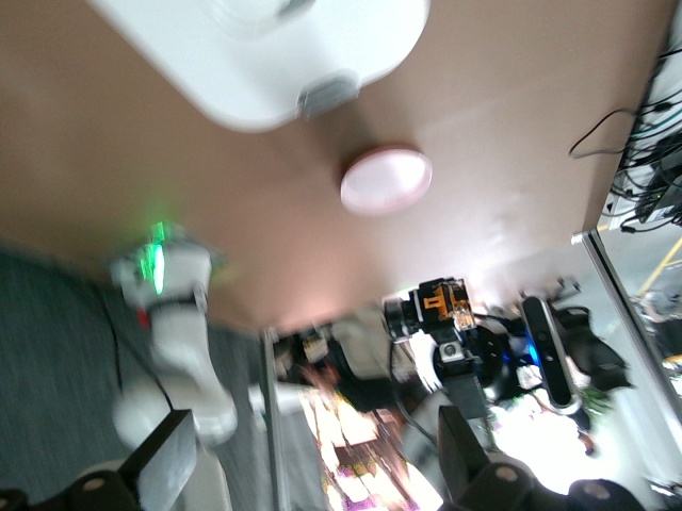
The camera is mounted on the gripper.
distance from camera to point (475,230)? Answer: Approx. 113.1 centimeters
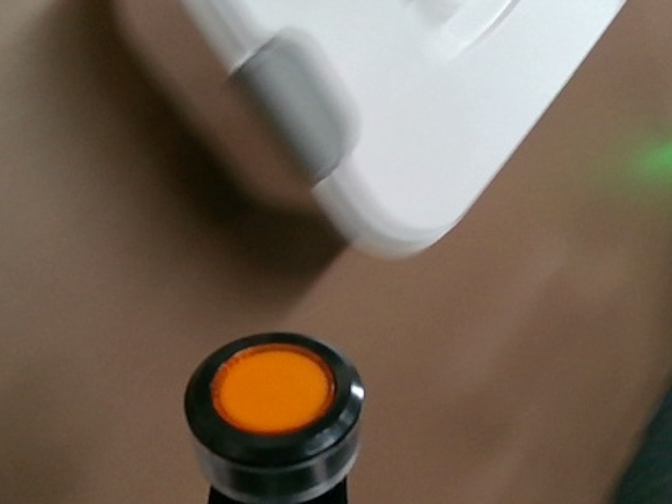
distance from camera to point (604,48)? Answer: Approx. 73.2 centimeters
